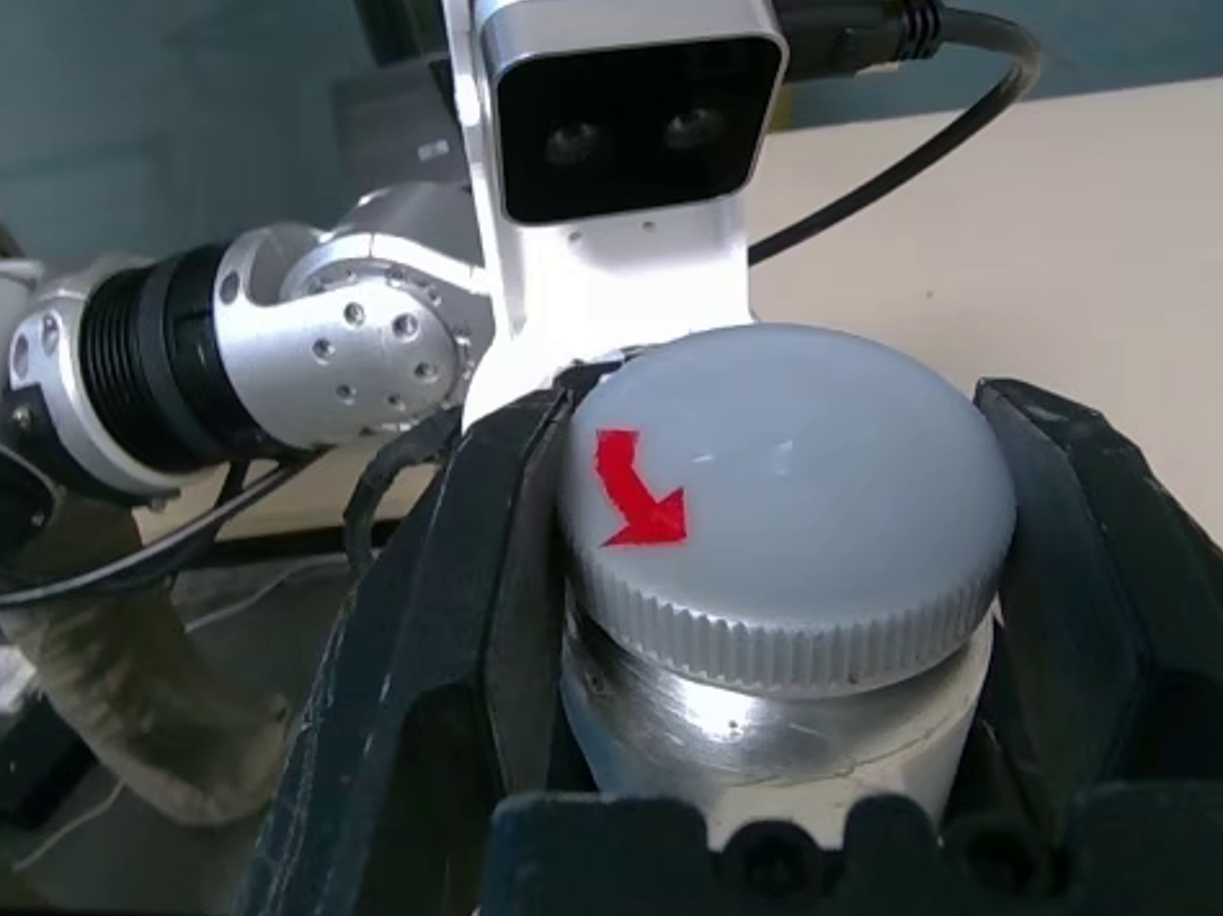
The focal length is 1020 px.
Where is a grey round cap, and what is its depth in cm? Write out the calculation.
Pixel: (788, 501)
Opposite edges: (564, 482), (1010, 537)
Size in pixels = sqrt((1010 - 564)^2 + (537 - 482)^2) = 449 px
True size: about 4.8 cm
Distance from the camera = focal length * true size / size in pixels = 1020 * 4.8 / 449 = 10.9 cm
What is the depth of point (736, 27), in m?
0.158
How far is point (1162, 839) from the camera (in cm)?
6.1
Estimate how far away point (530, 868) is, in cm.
6.0
